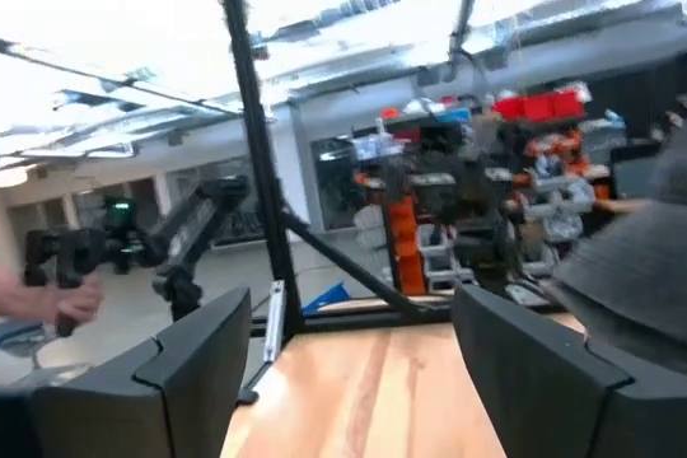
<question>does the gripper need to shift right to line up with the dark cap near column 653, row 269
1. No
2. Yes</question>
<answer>2.</answer>
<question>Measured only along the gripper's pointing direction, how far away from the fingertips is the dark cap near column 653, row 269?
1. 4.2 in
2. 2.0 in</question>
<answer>1.</answer>
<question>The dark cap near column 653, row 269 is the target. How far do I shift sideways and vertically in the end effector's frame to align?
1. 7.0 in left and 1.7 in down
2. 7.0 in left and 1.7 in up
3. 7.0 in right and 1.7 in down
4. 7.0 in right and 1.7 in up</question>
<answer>3.</answer>
